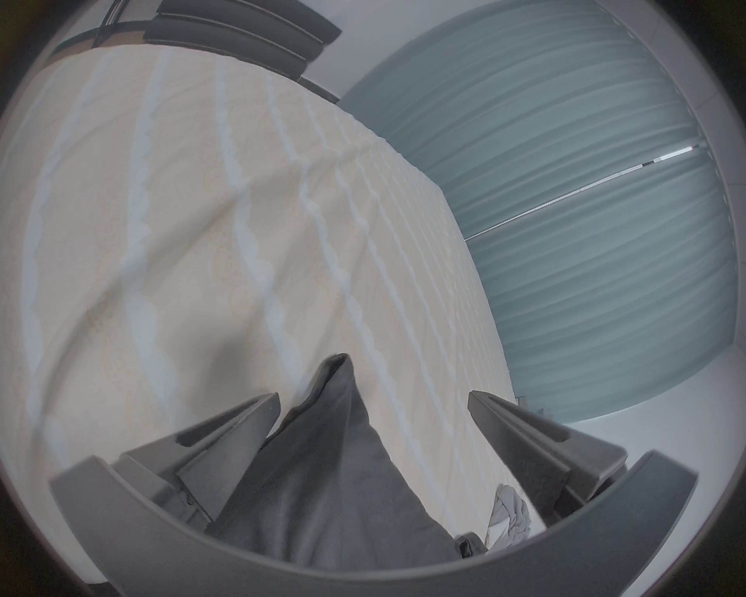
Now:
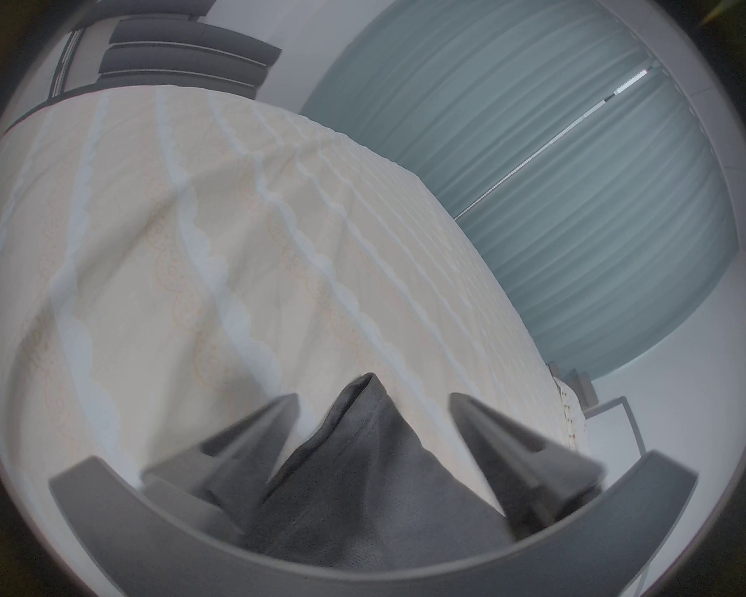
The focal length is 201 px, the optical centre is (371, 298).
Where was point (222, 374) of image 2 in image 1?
[260, 355]
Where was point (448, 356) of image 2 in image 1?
[422, 371]
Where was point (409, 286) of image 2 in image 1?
[405, 305]
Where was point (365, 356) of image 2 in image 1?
[358, 357]
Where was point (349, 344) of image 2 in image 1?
[349, 346]
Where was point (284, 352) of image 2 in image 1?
[304, 345]
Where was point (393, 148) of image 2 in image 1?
[425, 155]
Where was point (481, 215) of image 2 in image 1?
[492, 242]
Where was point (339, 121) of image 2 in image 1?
[381, 115]
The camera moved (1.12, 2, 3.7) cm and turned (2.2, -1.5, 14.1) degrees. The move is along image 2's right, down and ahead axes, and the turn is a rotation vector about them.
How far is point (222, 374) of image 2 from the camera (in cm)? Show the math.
Same point in image 1: (260, 355)
Lens distortion: too large to triangulate
Estimated depth: about 7.0 cm
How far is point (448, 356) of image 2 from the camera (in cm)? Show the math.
Same point in image 1: (422, 371)
Lens distortion: small
With the camera's turn undone = (422, 371) rotated by (-2.2, 1.5, -14.1) degrees = (446, 365)
Disparity in y = 365 - 356 = 9 px, too small to triangulate
Estimated depth: about 19.5 cm
